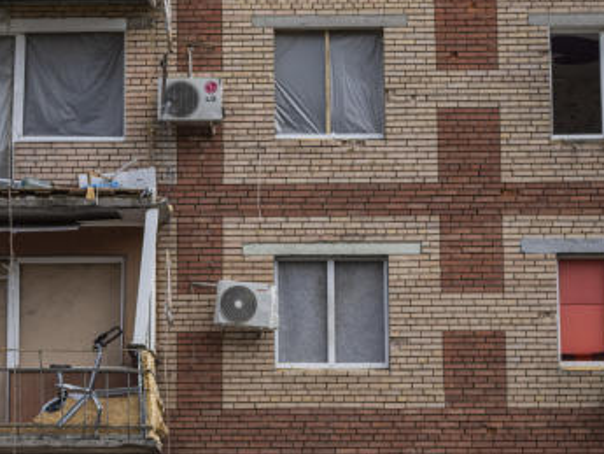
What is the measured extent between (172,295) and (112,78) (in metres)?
3.02

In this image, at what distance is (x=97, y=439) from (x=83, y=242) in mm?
2857

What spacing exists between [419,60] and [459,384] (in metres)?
4.14

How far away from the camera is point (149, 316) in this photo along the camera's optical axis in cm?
1804

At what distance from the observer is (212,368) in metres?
18.4

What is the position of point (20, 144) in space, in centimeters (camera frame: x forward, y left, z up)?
(1921, 359, 104)

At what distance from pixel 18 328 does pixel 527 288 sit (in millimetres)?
6402

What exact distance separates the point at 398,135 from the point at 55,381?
17.2 ft

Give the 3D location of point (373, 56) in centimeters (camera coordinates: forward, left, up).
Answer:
(1945, -91, 216)

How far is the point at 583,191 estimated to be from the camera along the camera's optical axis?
18889 millimetres

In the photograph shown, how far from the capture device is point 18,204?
18085 mm

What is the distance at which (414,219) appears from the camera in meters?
18.8

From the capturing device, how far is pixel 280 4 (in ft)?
63.6

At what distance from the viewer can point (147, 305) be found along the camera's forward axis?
18.0 meters

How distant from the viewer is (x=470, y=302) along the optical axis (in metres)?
18.6

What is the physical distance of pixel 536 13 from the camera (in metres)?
19.3

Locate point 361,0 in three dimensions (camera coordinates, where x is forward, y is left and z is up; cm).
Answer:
(1936, -75, 285)

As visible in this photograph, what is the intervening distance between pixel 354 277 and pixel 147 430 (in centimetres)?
336
